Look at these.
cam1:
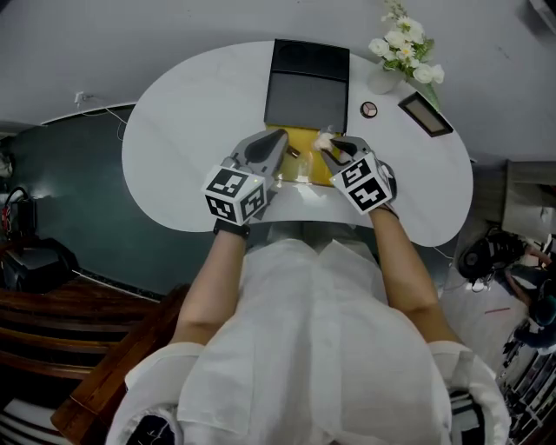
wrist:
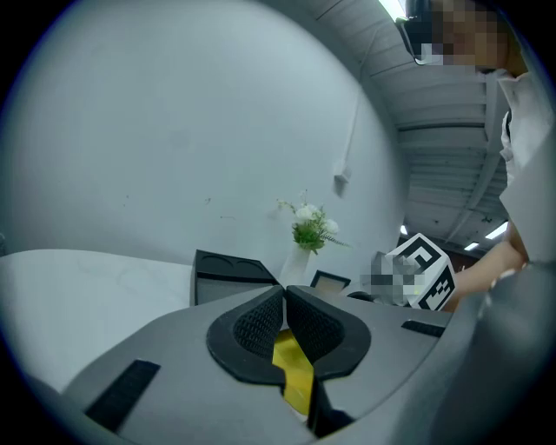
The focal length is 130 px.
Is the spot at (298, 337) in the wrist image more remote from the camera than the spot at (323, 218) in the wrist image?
no
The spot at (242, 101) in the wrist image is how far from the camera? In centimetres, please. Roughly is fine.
Roughly 34 cm.
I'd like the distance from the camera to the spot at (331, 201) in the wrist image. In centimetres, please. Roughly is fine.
It's 64 cm away.
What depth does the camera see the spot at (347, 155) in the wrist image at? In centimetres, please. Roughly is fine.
That's 65 cm.
